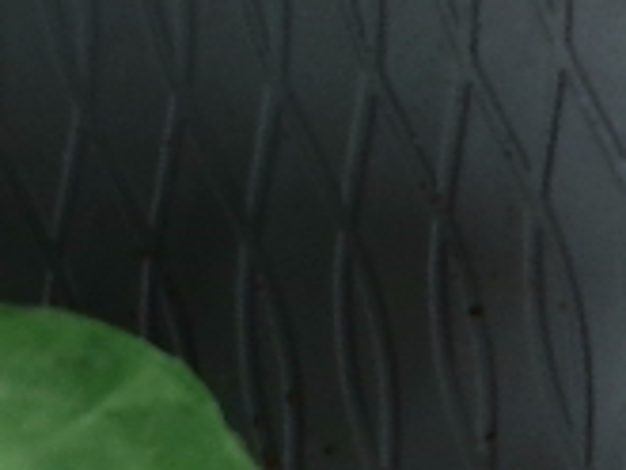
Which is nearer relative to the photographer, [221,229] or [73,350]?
[73,350]

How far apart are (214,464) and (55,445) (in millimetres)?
11

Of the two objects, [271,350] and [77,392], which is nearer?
[77,392]

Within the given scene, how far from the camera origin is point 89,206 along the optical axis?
0.118 m

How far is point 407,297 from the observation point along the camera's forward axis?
0.120 metres

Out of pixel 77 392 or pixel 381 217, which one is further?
pixel 381 217

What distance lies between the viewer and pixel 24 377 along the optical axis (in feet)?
0.254

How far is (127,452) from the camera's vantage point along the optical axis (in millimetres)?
78

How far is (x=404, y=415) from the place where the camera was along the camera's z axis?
0.391 feet

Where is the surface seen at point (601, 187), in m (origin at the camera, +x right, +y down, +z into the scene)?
(0.030, -0.005, 0.123)

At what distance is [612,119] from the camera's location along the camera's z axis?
124mm

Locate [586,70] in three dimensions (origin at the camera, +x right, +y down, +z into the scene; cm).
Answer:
(2.9, -1.7, 12.4)

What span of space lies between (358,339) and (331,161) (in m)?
0.019

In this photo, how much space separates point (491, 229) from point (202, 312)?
31 mm

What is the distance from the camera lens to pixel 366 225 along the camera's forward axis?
12.1 cm

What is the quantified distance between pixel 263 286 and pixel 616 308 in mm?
37

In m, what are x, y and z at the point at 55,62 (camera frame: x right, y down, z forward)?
(-0.026, -0.018, 0.119)

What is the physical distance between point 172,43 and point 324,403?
1.59 inches

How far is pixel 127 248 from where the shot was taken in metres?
0.118

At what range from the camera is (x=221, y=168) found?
120 millimetres
